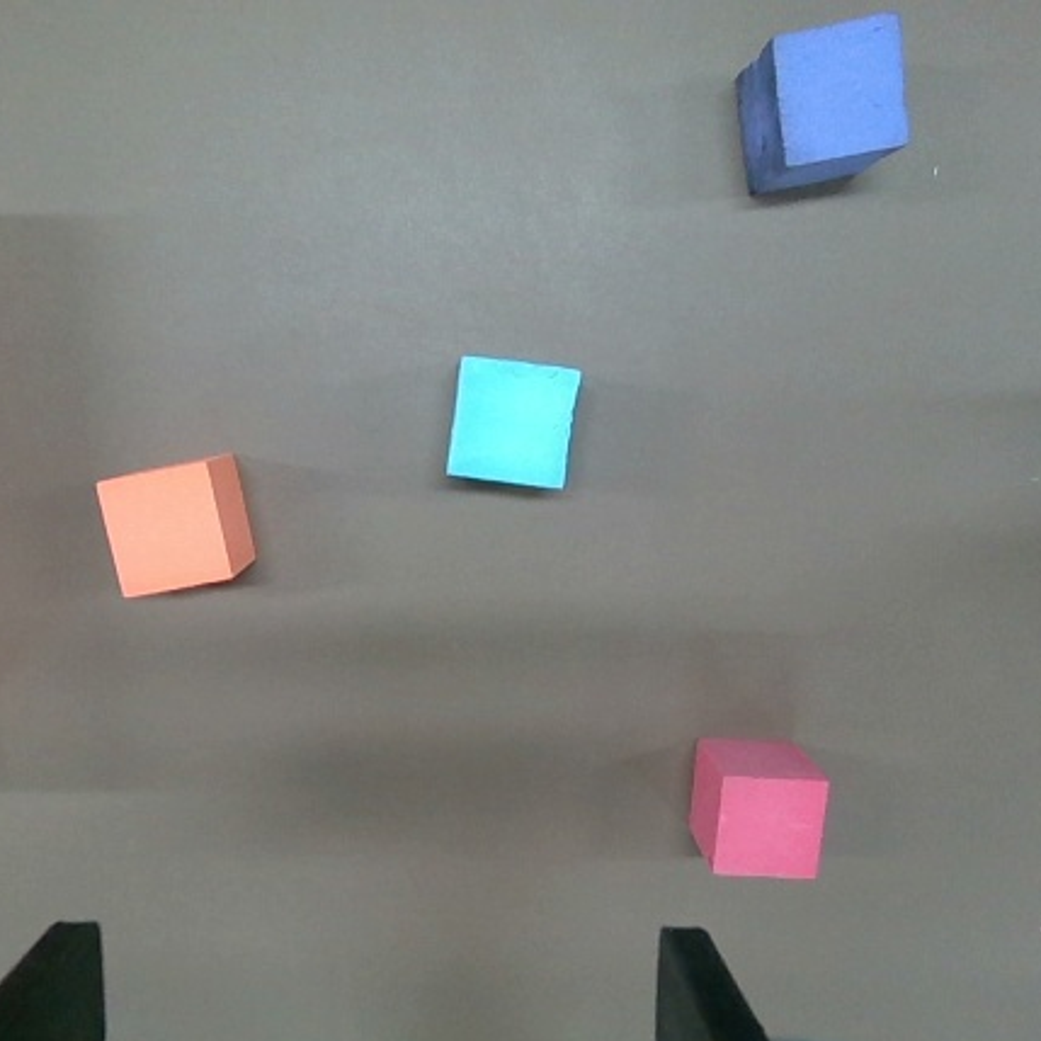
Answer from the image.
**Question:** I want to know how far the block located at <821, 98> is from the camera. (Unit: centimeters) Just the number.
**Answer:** 43.8

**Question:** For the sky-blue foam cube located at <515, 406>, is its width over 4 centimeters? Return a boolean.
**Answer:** true

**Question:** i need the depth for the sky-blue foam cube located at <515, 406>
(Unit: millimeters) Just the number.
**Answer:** 473

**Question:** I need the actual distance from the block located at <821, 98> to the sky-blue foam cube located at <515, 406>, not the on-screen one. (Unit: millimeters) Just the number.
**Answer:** 201

